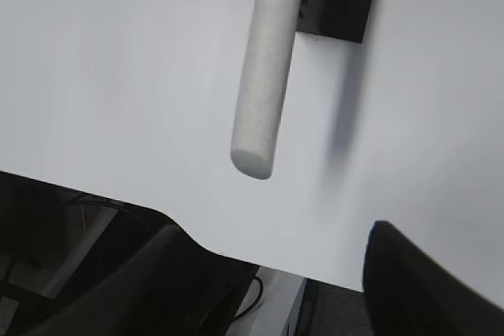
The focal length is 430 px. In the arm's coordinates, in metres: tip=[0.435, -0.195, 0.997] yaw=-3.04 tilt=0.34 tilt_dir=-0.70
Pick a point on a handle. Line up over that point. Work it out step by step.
Handle: at (262, 72)
Where the gripper would land: (338, 152)
Offset right in the image: about -0.021 m
Offset up in the image: about 0.054 m
Image right, in the arm's axes = (cos(yaw), sin(yaw)) = (cos(-3.04), sin(-3.04)) = (-0.995, -0.101)
Image up, in the arm's axes = (-sin(yaw), cos(yaw)) = (0.101, -0.995)
Move = offset right * image right + offset up * image up = -0.021 * (-0.995, -0.101) + 0.054 * (0.101, -0.995) = (0.026, -0.052) m
Goal = tip + move = (0.435, -0.195) + (0.026, -0.052) = (0.461, -0.247) m
Distance to move = sqrt(0.026^2 + (-0.052)^2) = 0.058 m
Lined up already (within 0.02 m)? 0.058 >= 0.02, so no
